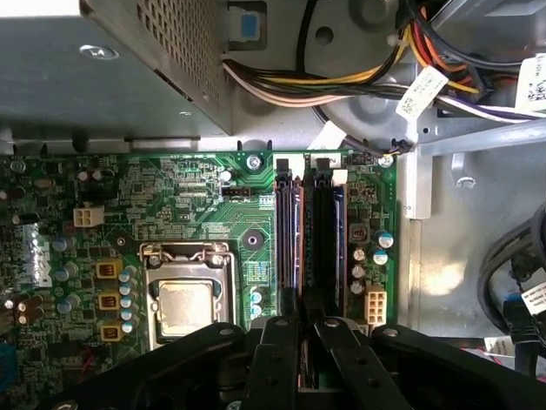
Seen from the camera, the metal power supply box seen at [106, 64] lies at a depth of 0.067 metres.
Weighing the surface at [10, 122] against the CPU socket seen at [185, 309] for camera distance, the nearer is the surface at [10, 122].
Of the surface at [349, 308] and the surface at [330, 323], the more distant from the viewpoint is the surface at [349, 308].
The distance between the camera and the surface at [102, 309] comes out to 0.191 metres.
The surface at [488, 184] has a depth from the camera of 0.206 metres.
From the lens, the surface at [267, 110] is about 0.196 metres away.
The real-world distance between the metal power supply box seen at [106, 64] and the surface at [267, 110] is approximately 0.135 metres.
